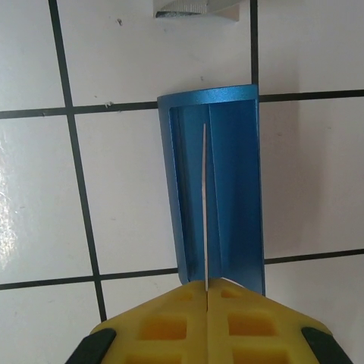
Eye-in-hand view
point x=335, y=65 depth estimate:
160 millimeters
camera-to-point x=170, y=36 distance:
155 millimeters
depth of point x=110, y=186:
172 millimeters
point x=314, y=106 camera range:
165 millimeters
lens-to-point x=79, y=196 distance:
173 millimeters
